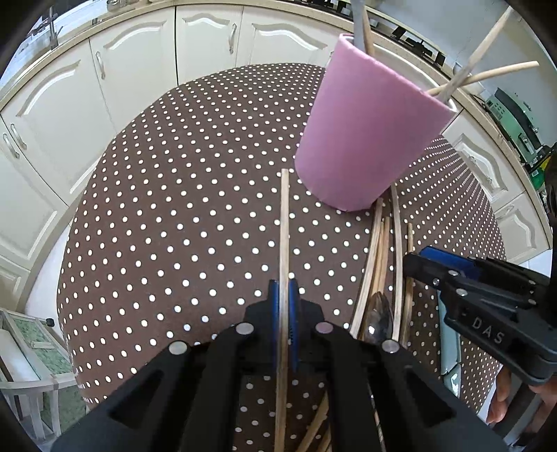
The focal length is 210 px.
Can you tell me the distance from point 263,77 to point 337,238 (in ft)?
0.740

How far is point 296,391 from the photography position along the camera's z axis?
101mm

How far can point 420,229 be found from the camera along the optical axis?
17.0 cm

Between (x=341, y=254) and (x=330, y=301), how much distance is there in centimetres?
3.4

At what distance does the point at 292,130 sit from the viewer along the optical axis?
0.184 meters

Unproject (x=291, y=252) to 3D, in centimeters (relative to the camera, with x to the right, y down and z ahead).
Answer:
(0.8, 1.3, 13.6)

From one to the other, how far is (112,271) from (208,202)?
0.081 metres

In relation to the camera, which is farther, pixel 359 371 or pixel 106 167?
pixel 106 167

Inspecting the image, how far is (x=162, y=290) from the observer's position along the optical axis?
109 mm

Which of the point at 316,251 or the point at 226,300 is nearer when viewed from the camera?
the point at 226,300

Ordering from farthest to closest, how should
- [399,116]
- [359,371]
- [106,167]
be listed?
[106,167] > [399,116] > [359,371]

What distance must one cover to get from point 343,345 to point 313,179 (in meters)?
0.112

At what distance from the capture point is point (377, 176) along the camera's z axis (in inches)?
4.62

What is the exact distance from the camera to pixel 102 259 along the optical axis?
0.106 m

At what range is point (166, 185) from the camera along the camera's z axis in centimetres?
13.8

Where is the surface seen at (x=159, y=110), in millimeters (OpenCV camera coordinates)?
(-124, -125, 169)

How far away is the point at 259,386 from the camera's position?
0.099 meters
